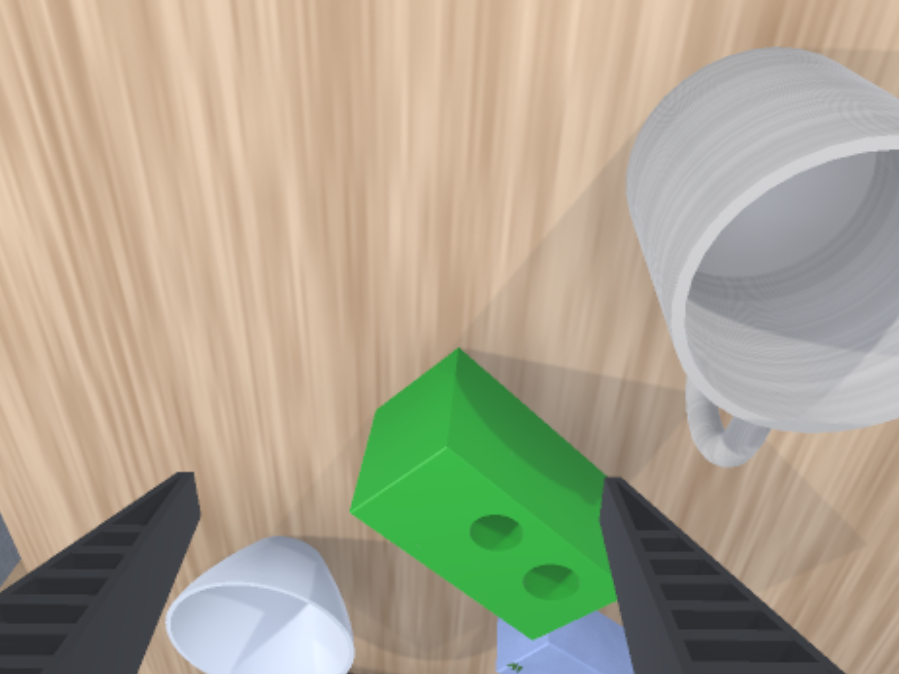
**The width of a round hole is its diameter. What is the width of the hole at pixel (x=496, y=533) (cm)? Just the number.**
1.9

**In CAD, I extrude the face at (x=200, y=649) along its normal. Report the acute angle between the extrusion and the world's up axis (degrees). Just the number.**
70

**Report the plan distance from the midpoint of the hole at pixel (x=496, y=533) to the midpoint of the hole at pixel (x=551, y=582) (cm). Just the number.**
3.2

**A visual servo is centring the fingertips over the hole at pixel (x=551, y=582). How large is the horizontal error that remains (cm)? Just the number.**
11.3

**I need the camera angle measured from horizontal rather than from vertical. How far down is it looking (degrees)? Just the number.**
55

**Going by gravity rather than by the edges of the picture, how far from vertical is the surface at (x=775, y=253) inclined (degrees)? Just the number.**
90

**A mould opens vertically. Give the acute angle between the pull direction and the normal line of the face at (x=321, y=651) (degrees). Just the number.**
63

